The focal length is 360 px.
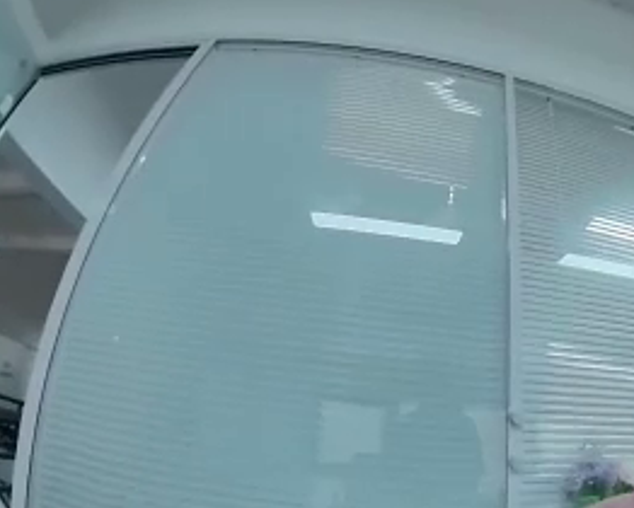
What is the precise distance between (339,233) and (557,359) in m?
0.62

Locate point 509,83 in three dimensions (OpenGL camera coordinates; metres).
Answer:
(0.626, 0.651, -1.176)

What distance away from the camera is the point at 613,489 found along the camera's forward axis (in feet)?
1.35

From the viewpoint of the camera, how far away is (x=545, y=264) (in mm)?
813

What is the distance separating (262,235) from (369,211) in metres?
0.27

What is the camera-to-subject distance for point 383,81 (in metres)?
1.23

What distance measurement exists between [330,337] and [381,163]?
0.52m

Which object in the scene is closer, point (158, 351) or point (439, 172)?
point (158, 351)

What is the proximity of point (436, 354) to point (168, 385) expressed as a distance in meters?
0.60

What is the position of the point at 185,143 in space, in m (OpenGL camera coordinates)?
(-0.400, 0.328, -1.179)

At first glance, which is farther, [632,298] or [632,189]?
[632,189]

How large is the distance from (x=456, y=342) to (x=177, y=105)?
115.6 cm

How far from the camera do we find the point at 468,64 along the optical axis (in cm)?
123.2

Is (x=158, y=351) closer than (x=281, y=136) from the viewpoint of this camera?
Yes

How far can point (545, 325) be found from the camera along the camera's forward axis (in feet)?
2.40

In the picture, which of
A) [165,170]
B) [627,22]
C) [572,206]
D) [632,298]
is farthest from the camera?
[627,22]

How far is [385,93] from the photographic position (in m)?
1.20

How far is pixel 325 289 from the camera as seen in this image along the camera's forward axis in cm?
87.3

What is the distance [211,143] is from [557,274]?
1047 millimetres

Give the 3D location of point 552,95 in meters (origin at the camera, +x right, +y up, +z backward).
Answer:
(0.808, 0.647, -1.162)

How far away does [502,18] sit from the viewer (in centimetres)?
143.8

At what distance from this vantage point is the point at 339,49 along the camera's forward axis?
1.34m

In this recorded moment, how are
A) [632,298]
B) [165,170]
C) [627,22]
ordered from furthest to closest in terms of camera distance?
1. [627,22]
2. [165,170]
3. [632,298]
